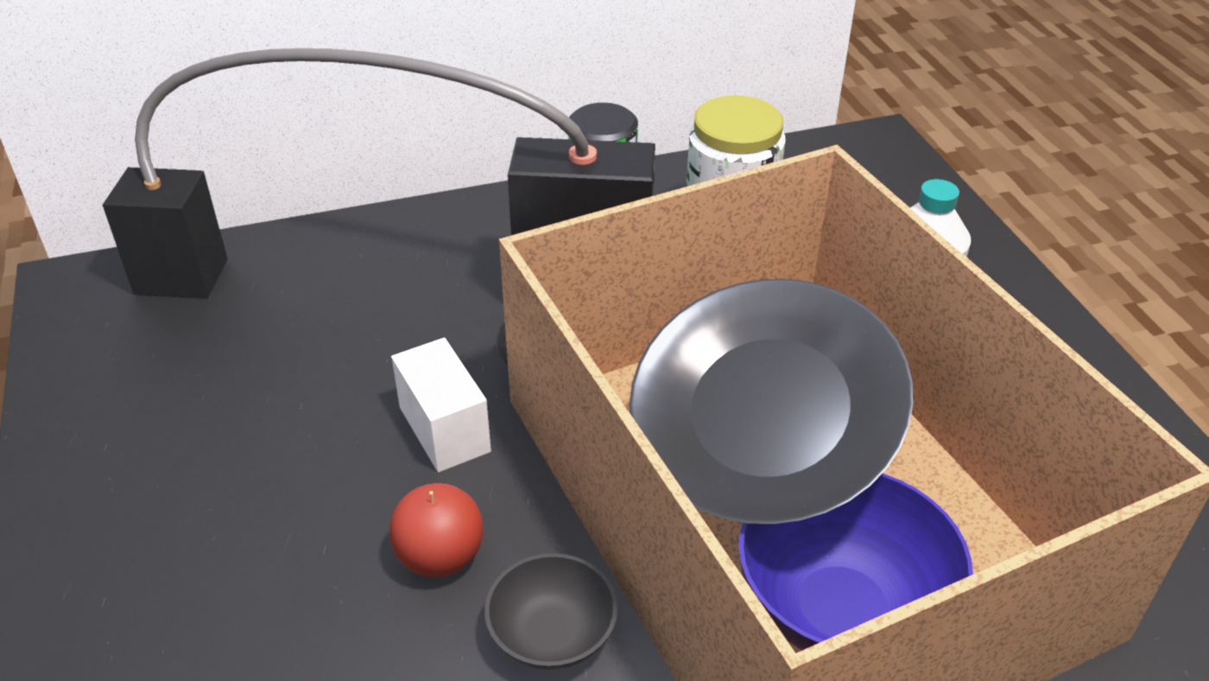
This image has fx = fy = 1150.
The block near (x=442, y=404) and the bowl near (x=852, y=561) are 32.8 cm apart.
Seen from the camera, the bowl near (x=852, y=561) lies at a depth of 83.8 cm.
Of the two, the spot at pixel (x=523, y=427) and the spot at pixel (x=765, y=671), the one nearest the camera is the spot at pixel (x=765, y=671).
The plate near (x=773, y=399) and the spot at pixel (x=543, y=587) sit about 21.4 cm from each other.
